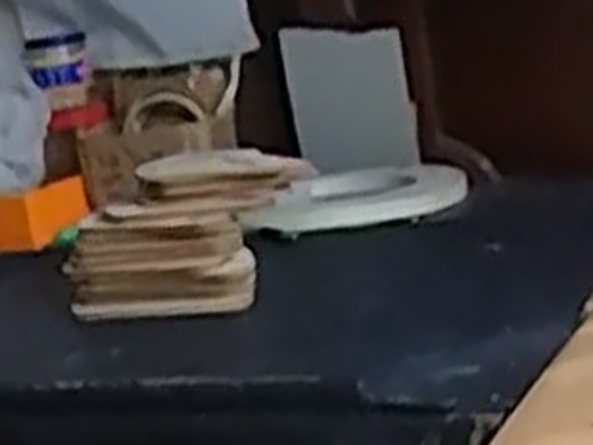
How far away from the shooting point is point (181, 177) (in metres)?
1.025

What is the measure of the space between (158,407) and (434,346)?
163 millimetres

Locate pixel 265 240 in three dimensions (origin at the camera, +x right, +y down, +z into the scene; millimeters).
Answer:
(-25, 15, 1159)

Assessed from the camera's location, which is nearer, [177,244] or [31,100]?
[177,244]

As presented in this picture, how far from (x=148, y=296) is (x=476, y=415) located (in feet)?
1.013

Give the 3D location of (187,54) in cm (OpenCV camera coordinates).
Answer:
(-11.1, -17.0, 145.8)

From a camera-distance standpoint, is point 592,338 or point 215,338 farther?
point 215,338

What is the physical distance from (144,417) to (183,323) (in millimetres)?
155

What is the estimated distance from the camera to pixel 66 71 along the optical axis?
1.503 meters

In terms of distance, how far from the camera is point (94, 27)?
1494mm

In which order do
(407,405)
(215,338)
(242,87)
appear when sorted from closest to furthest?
(407,405), (215,338), (242,87)

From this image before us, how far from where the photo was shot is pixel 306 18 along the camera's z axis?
1595mm

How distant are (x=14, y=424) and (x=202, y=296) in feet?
0.605

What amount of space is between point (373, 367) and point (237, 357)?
15.6 cm

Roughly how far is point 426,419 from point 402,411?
1.4 cm

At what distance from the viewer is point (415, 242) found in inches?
43.72

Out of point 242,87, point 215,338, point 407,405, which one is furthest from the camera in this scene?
point 242,87

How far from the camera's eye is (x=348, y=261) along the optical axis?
107.9 cm

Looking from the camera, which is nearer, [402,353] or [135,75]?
[402,353]

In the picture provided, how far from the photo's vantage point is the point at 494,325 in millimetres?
845

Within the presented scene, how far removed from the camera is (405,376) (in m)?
0.787

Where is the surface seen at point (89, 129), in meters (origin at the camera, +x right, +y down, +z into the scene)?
(-0.213, -0.095, 1.480)

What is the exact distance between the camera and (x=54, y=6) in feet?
4.935
